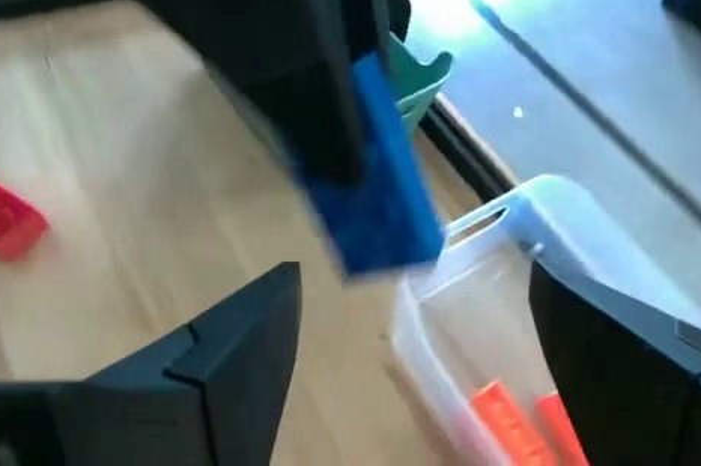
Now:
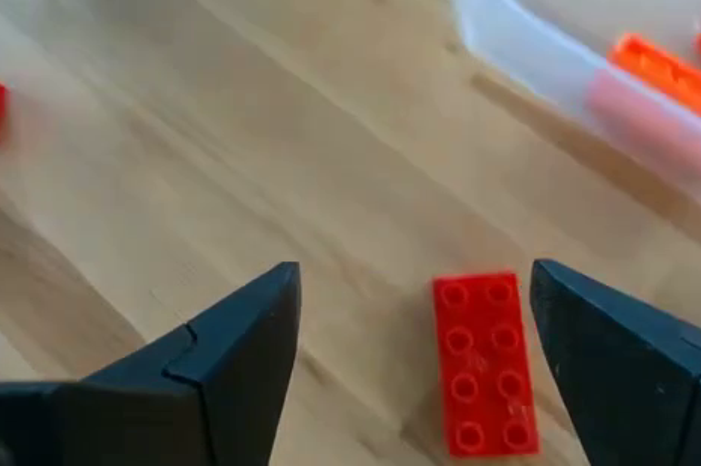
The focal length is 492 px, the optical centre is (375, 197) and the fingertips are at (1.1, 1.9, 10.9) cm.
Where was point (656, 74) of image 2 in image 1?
[498, 420]
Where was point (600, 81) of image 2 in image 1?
[462, 413]
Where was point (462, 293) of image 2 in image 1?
out of view
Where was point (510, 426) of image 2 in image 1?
out of view
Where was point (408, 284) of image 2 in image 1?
out of view
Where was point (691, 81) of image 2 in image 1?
[521, 433]
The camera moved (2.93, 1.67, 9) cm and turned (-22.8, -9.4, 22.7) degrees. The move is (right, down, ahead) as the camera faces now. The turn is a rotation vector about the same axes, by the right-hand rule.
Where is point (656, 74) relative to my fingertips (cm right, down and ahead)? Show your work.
In image 1: (498, 420)
Lens distortion: small
With the camera's turn undone = (498, 420) rotated by (22.8, 9.4, -22.7) degrees = (614, 144)
Shift in y = 144 − 74 = 70 px
Pixels from centre = 144 − 197 = -53 px
Depth = (focal length × move down − pixels from centre × move ahead) ÷ shift = (492 × 1.67 − (-53) × 9) ÷ 70 = (821.64 − (-477)) ÷ 70 = 1298.64 ÷ 70 = 18.6 cm
Right of the camera ≈ 10.8 cm
Down from the camera ≈ -4.7 cm
Offset = (right, down, depth) − fingertips = (10.8, -4.7, 18.6) − (1.1, 1.9, 10.9) = (9.7, -6.6, 7.7) cm
Between the fingers? no
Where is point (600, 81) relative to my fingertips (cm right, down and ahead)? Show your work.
In image 1: (462, 413)
Lens distortion: small
With the camera's turn undone = (462, 413) rotated by (22.8, 9.4, -22.7) degrees = (576, 151)
Shift in y = 151 − 81 = 70 px
Pixels from centre = 151 − 197 = -46 px
Depth = (focal length × move down − pixels from centre × move ahead) ÷ shift = (492 × 1.67 − (-46) × 9) ÷ 70 = (821.64 − (-414)) ÷ 70 = 1235.64 ÷ 70 = 17.7 cm
Right of the camera = (x − centre x) × depth ÷ focal length = (600 − 375) × 17.7 ÷ 492 = 8.1 cm
Down from the camera = (y − centre y) × depth ÷ focal length = (81 − 197) × 17.7 ÷ 492 = -4.2 cm
Offset = (right, down, depth) − fingertips = (8.1, -4.2, 17.7) − (1.1, 1.9, 10.9) = (7.0, -6.1, 6.8) cm
Between the fingers? no
